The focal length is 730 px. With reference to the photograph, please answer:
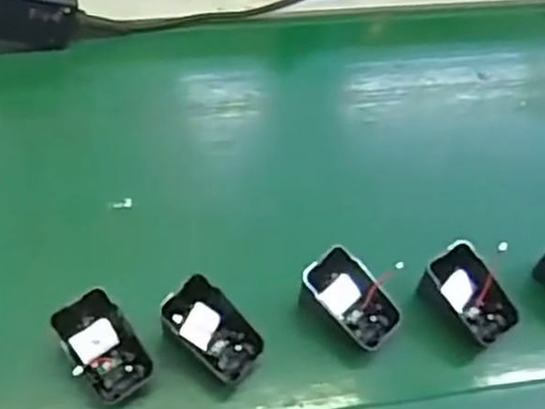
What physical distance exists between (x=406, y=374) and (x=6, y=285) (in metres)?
0.28

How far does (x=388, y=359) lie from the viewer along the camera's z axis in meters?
0.51

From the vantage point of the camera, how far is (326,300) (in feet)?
1.70

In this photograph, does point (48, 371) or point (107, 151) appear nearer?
point (48, 371)

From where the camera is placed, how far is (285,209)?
1.905 ft

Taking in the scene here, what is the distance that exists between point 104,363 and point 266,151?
23.5 cm

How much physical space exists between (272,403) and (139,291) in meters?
0.12

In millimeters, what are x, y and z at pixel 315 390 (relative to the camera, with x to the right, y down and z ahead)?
(28, 126, 500)

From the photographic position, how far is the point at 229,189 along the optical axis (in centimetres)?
58.8

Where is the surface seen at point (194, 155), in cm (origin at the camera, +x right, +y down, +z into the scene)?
(-6.5, -4.1, 60.7)

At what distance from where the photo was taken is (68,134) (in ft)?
1.96

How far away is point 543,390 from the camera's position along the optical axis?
0.52 metres

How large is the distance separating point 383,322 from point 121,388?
0.18m

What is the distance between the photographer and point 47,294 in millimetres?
507

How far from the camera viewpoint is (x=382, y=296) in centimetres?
52.1

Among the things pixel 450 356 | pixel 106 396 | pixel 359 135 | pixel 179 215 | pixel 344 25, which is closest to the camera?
pixel 106 396

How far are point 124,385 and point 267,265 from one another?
0.466 feet

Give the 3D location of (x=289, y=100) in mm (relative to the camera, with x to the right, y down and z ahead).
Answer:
(14, -94, 666)

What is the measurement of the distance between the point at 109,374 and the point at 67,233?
122 millimetres

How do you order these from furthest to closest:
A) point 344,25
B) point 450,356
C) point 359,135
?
point 344,25 > point 359,135 > point 450,356

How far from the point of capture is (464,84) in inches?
28.32

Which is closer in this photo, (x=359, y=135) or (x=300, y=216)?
(x=300, y=216)
